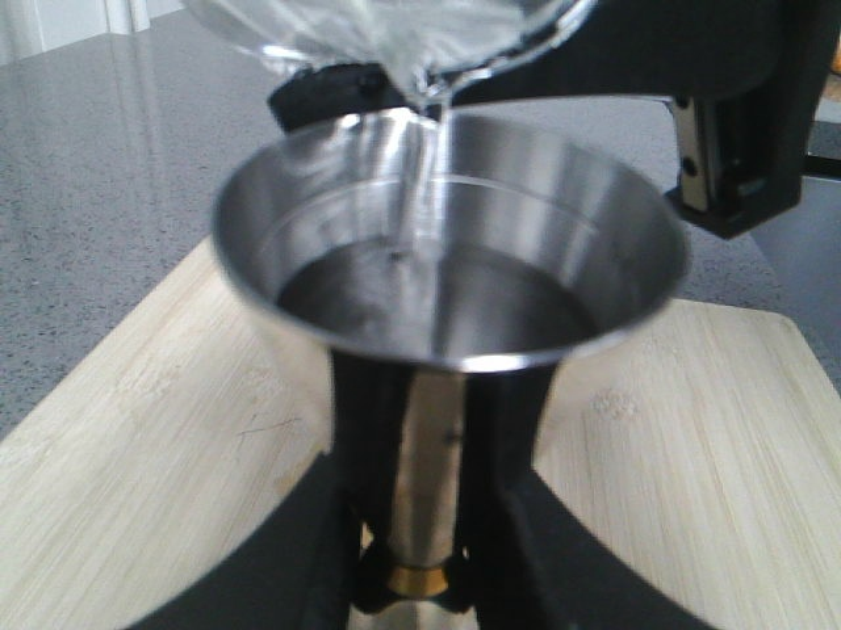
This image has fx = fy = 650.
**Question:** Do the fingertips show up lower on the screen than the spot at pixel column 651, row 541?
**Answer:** No.

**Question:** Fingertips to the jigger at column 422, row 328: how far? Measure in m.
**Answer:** Around 0.041 m to the jigger at column 422, row 328.

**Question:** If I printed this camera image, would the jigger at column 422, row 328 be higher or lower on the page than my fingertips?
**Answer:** In the camera image, the jigger at column 422, row 328 appears higher than the fingertips.

